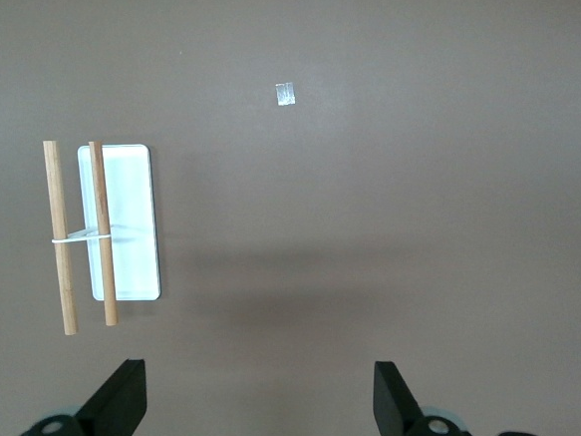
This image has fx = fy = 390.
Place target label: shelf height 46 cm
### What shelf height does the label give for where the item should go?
The label gives a shelf height of 46 cm.

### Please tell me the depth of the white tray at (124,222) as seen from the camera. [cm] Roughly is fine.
59 cm from the camera.

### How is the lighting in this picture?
The lighting is fairly dim, with soft, blurry shadows on the surface.

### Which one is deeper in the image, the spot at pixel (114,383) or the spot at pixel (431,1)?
The spot at pixel (431,1) is deeper.

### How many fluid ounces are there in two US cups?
16 fluid ounces

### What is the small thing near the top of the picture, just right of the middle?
It is a small, shiny silver-grey square lying on the surface.

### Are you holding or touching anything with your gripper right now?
No, the gripper is open and isn't holding or touching anything.

